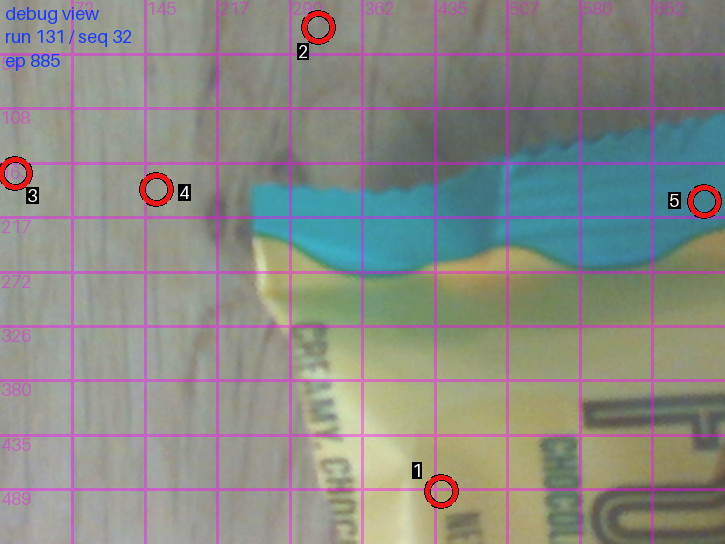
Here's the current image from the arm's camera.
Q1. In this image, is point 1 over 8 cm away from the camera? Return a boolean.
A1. True

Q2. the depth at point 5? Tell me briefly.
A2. Point 5 lies at roughly 12.1 cm from the camera.

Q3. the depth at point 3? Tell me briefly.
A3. The image puts point 3 at a depth of 14.3 cm.

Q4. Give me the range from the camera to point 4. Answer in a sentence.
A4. From where the picture was taken, point 4 is about 14.4 cm away.

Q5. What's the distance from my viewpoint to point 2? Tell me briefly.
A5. Looking through the camera, point 2 is about 14.4 cm away.

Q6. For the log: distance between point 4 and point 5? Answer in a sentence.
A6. The actual distance between point 4 and point 5 is close to 5.4 cm.

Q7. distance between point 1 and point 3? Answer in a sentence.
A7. The segment joining point 1 and point 3 has a length of 5.6 cm.

